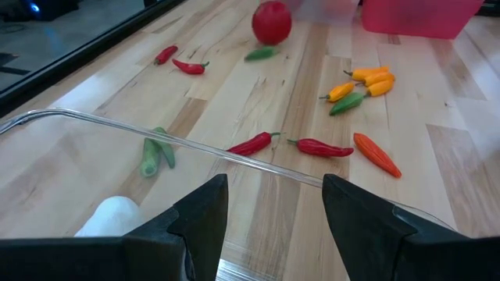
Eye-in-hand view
Is the fingertip distance to the red chilli @ (254,144) shorter than 60 mm?
No
Distance, please: fingertips to the red tomato @ (271,19).
About 362 mm
